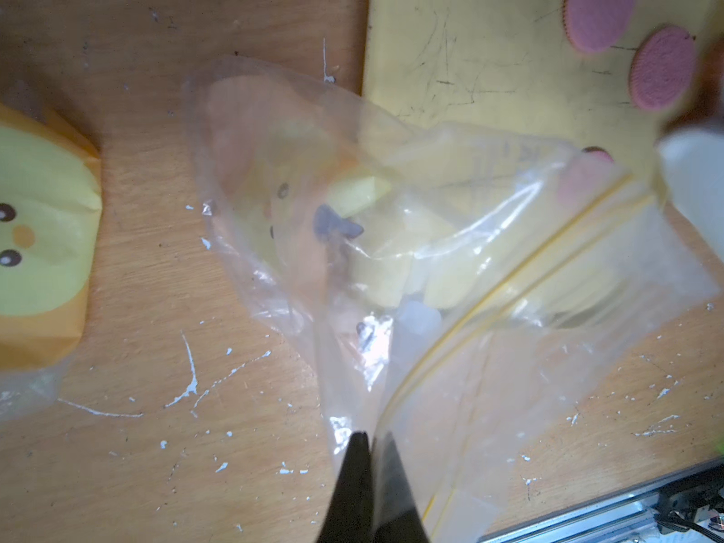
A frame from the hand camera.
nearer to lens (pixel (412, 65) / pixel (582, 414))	pixel (412, 65)
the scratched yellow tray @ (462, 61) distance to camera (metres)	0.174
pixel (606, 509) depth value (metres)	0.348
